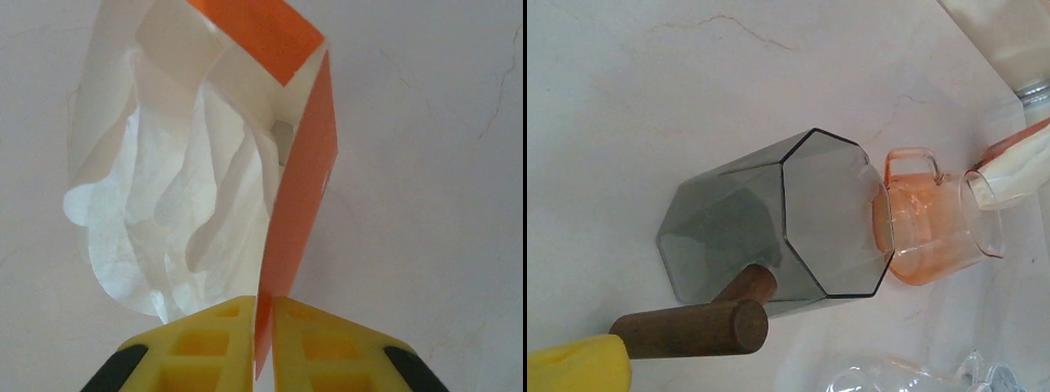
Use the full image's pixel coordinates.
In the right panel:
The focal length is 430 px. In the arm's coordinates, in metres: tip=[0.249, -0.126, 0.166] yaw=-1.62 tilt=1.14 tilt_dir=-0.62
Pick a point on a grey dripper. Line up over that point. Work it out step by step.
Grey dripper: pixel (780, 216)
Where the gripper would land: (578, 373)
Error right in the image: about 0.031 m
Error up in the image: about 0.058 m
Image right, in the arm's axes = (cos(yaw), sin(yaw)) = (cos(-1.62), sin(-1.62)) = (-0.049, -0.999)
Image up, in the arm's axes = (-sin(yaw), cos(yaw)) = (0.999, -0.049)
Move = error right * image right + error up * image up = 0.031 * (-0.049, -0.999) + 0.058 * (0.999, -0.049) = (0.056, -0.034) m
New position = tip + move = (0.249, -0.126) + (0.056, -0.034) = (0.305, -0.160) m
Length of the move = sqrt(0.056^2 + (-0.034)^2) = 0.066 m
Lined up before moving (within 0.02 m)? 0.066 >= 0.02, so no
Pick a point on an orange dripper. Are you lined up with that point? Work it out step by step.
Orange dripper: pixel (936, 236)
Where the gripper would land: (578, 373)
Error right in the image: about 0.227 m
Error up in the image: about 0.107 m
Image right, in the arm's axes = (cos(yaw), sin(yaw)) = (cos(-1.62), sin(-1.62)) = (-0.049, -0.999)
Image up, in the arm's axes = (-sin(yaw), cos(yaw)) = (0.999, -0.049)
Move = error right * image right + error up * image up = 0.227 * (-0.049, -0.999) + 0.107 * (0.999, -0.049) = (0.096, -0.232) m
New position = tip + move = (0.249, -0.126) + (0.096, -0.232) = (0.345, -0.358) m
Length of the move = sqrt(0.096^2 + (-0.232)^2) = 0.251 m
Lined up (within 0.02 m)? 0.251 >= 0.02, so no
